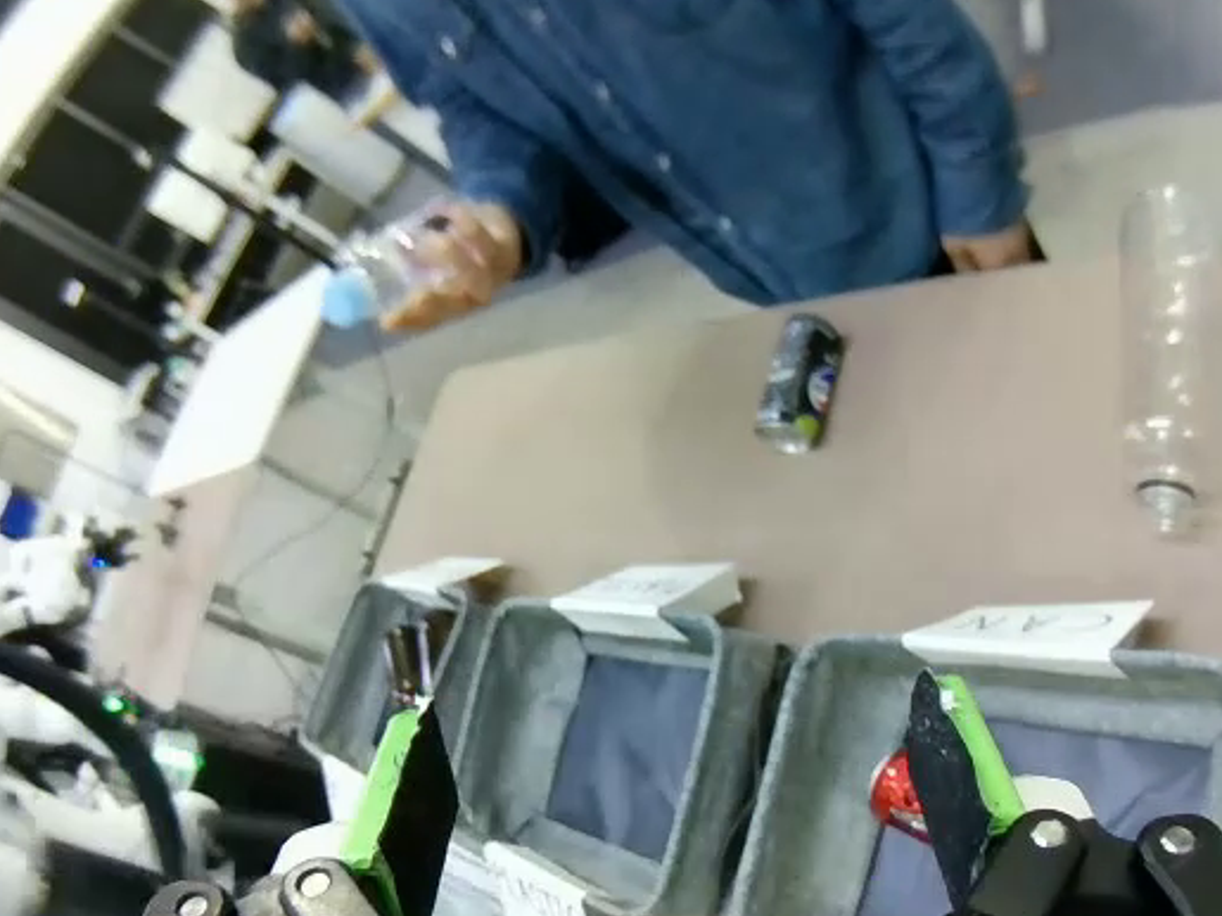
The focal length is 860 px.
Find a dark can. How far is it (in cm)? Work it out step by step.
Position in the image: (798, 378)
Opposite edges: (783, 451), (818, 316)
Size in the image = √((818 - 783)² + (451 - 316)²) = 139 px
Actual size ≈ 12.3 cm
Distance = focal length × actual size / size in the image = 860 × 12.3 / 139 = 76.1 cm
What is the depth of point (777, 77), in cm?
61.6
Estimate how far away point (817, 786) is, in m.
0.54
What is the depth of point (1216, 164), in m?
1.38
